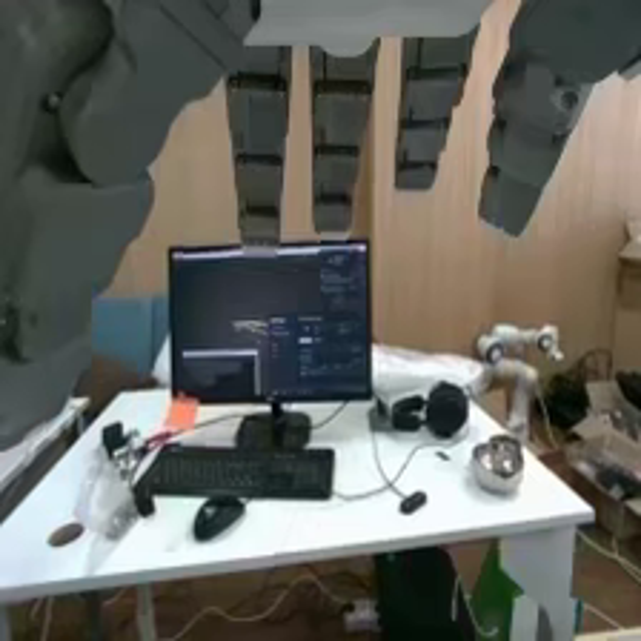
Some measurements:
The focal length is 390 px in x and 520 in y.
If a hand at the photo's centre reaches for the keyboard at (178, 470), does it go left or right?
left
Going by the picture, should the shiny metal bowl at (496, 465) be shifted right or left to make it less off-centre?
left
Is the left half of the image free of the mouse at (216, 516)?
no
